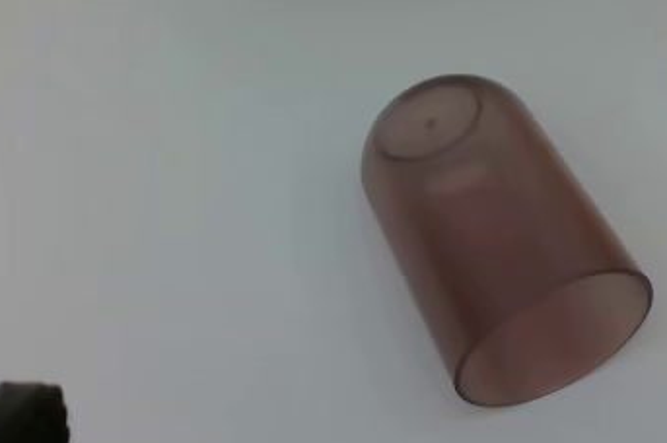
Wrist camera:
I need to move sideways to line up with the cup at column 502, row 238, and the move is 2.1 cm right.
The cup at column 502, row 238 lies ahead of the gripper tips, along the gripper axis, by 19.0 cm.
